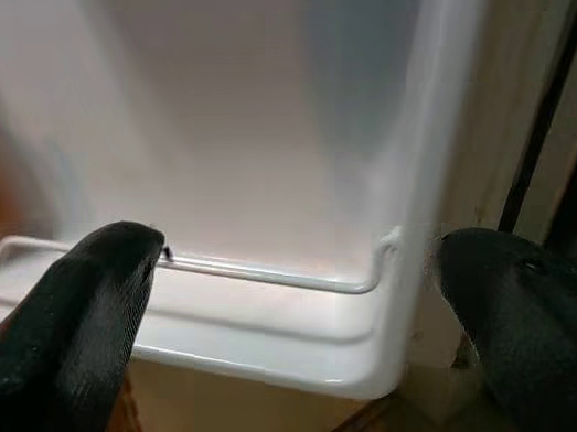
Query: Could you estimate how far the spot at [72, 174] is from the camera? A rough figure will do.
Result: around 24 cm
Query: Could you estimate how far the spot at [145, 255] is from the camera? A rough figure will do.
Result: around 9 cm
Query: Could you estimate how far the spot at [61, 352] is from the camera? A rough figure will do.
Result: around 6 cm
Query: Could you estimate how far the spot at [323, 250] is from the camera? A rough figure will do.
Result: around 22 cm
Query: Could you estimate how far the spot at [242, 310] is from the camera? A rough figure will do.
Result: around 21 cm
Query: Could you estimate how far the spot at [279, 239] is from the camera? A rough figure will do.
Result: around 22 cm
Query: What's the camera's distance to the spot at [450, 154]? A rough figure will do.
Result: around 16 cm
